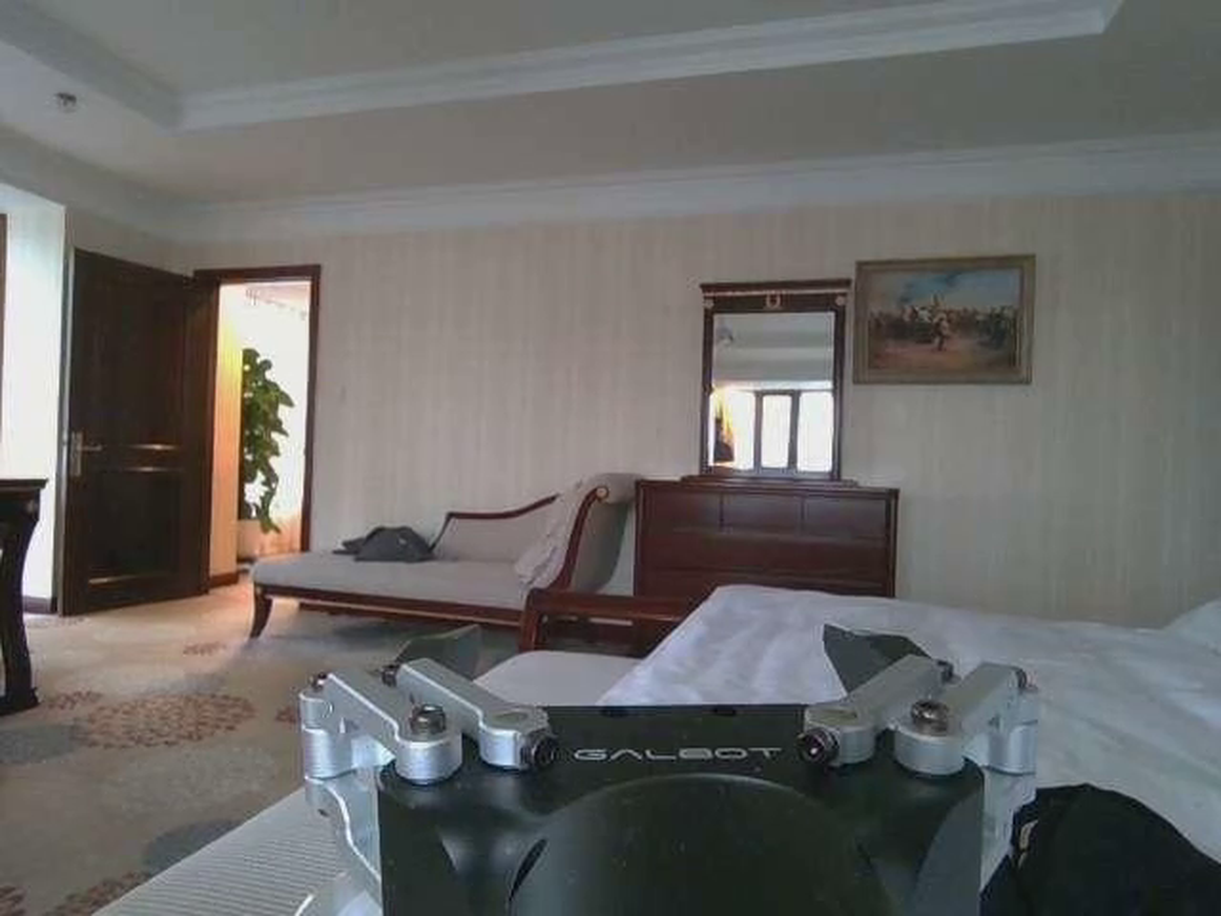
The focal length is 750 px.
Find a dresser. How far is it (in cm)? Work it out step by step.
Location: (710, 533)
Edges: (636, 535), (895, 545)
Size in the image = sqrt((895 - 636)^2 + (545 - 535)^2) = 259 px
Actual size ≈ 114.4 cm
Depth = focal length * actual size / size in the image = 750 * 114.4 / 259 = 331.3 cm
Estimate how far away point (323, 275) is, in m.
4.467
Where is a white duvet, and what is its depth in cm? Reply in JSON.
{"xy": [1130, 720], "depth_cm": 96.7}
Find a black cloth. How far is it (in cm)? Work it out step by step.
Location: (388, 544)
Edges: (342, 544), (428, 544)
Size in the image = 428 - 342 = 86 px
Actual size ≈ 49.1 cm
Depth = focal length * actual size / size in the image = 750 * 49.1 / 86 = 428.2 cm
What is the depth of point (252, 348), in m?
5.113
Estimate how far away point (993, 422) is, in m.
3.552
